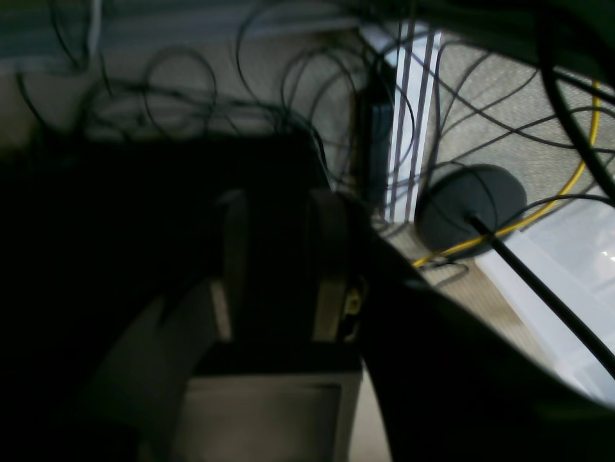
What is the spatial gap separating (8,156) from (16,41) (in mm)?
252

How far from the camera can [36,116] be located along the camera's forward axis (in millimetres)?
584

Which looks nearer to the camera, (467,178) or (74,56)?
(74,56)

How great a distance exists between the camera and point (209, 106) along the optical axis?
594mm

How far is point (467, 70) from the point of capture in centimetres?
61.7

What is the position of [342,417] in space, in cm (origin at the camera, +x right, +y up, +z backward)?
(2.8, -15.1, -28.1)

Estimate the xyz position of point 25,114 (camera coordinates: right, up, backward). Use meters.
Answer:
(-0.497, 0.206, -0.581)

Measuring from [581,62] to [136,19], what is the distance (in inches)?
20.83

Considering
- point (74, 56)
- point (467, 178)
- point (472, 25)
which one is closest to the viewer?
point (472, 25)

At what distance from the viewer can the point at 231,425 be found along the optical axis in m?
0.289

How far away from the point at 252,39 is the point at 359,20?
166 mm

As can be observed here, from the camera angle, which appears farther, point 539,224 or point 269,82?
point 539,224

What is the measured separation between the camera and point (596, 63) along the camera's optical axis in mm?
195

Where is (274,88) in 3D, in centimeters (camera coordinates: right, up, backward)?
(-5.7, 23.8, -58.5)

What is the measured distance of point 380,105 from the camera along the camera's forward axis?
562mm

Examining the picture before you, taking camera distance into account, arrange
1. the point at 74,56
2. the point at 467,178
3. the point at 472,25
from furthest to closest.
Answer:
the point at 467,178 > the point at 74,56 > the point at 472,25

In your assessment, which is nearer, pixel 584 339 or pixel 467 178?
pixel 584 339

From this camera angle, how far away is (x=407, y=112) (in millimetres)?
580

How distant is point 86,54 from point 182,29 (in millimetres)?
149

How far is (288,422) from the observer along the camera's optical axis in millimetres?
288

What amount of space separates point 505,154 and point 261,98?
19.10 inches

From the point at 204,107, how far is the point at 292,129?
157 mm

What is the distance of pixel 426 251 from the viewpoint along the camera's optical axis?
0.802m
